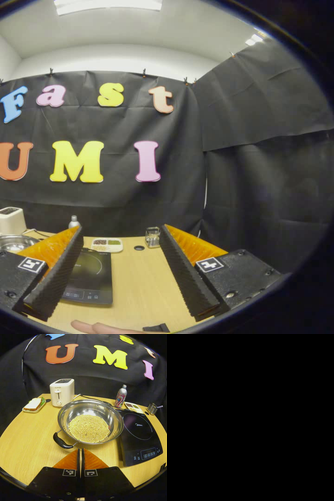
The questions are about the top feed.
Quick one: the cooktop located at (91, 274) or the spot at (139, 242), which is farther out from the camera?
The spot at (139, 242).
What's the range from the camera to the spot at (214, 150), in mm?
~1025 millimetres.
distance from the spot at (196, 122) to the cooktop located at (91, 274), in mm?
~1268 millimetres.
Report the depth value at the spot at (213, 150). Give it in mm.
~1043 millimetres.
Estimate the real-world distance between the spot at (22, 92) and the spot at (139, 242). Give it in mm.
~1639 millimetres.
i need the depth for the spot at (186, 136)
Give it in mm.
~1115 millimetres.
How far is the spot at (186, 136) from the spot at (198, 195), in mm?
~495 millimetres.
